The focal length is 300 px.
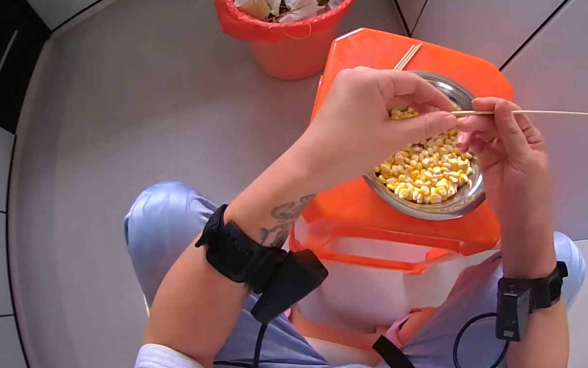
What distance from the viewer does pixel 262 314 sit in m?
0.234

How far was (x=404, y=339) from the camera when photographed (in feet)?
1.805

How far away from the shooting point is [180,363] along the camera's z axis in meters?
0.208

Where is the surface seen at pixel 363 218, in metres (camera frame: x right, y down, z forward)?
(0.078, 0.039, 0.331)

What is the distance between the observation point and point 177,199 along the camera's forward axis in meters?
0.282

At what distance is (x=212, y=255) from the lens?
21.4 cm

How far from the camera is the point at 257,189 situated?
21.4cm

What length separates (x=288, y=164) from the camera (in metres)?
0.209

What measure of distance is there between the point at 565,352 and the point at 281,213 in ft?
1.141

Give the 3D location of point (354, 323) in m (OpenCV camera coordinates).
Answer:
(0.147, 0.364, 0.716)

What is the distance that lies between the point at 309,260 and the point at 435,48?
0.363 meters

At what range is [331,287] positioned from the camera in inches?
30.27

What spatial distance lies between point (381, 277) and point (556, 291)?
0.578 meters

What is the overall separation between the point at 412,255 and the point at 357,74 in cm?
70.7

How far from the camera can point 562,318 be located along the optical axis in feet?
0.652

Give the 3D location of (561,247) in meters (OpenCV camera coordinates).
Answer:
(0.335, 0.076, 0.262)
